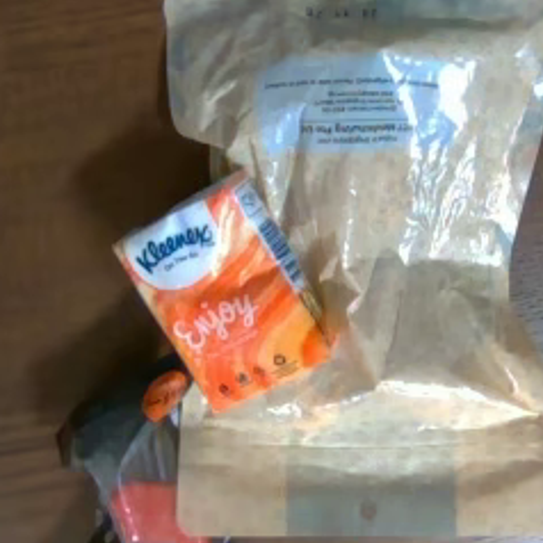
Question: From this photo, how wide is the packet seen at x=211, y=263?
Answer: About 5.4 cm, judging by the image.

